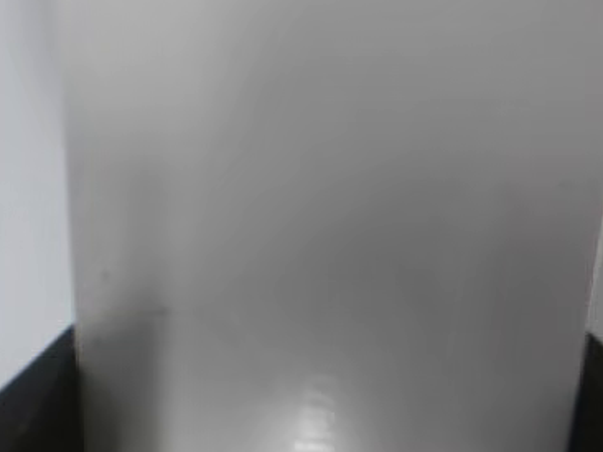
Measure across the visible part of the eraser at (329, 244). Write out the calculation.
Physical span: about 5.9 cm
Opposite edges: (73, 244), (595, 244)
Span in the image = 595 - 73 = 522 px
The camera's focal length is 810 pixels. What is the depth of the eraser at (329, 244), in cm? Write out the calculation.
Distance = focal length * physical span / span in the image = 810 * 5.9 / 522 = 9.2 cm
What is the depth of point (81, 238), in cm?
9.2
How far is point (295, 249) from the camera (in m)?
0.091
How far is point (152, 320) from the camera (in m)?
0.094
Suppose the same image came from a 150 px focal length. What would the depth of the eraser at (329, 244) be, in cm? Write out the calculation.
Distance = focal length * physical span / span in the image = 150 * 5.9 / 522 = 1.7 cm
